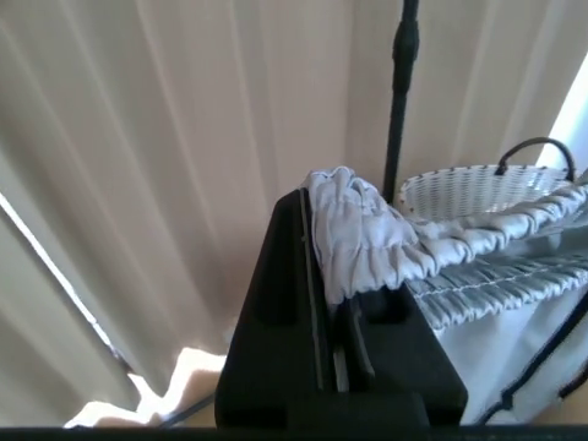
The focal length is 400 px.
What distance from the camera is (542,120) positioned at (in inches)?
44.12

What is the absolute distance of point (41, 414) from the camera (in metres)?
0.854

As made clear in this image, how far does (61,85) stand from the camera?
0.538 m

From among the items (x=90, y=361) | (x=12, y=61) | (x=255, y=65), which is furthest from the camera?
(x=90, y=361)

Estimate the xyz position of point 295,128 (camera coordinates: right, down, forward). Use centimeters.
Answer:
(0.2, -18.9, 81.1)

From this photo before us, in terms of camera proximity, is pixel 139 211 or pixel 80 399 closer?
pixel 139 211

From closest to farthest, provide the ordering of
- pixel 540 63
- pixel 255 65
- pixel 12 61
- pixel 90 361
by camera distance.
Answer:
1. pixel 12 61
2. pixel 255 65
3. pixel 90 361
4. pixel 540 63

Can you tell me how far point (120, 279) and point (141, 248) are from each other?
0.271ft

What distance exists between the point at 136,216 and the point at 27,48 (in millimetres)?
298

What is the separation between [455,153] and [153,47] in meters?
0.815

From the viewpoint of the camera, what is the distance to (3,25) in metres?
0.484

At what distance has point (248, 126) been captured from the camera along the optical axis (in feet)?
2.242

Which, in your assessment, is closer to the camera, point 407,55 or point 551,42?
point 407,55

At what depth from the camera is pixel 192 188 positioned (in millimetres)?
753

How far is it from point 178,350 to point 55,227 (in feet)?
1.692

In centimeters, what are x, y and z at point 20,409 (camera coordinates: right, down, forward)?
(-56.6, 39.1, 80.4)

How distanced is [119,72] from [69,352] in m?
0.578

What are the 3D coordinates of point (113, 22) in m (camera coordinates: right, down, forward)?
(-0.238, -0.261, 0.515)

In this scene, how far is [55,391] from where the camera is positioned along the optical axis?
87.0 cm

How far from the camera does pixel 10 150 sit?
50.8 centimetres

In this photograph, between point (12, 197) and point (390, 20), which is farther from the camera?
point (390, 20)

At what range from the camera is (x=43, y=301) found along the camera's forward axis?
683 millimetres

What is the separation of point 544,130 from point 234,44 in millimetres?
976
